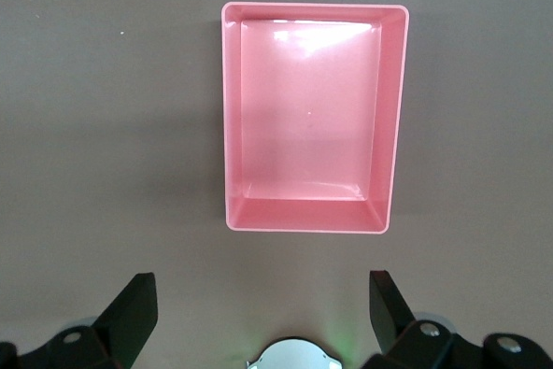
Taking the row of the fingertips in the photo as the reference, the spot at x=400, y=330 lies below it.
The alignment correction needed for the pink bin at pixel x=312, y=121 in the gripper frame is 6 centimetres right and 5 centimetres up.
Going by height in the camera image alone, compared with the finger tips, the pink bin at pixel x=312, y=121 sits higher.
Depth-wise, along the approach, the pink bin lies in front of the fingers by 44 centimetres.
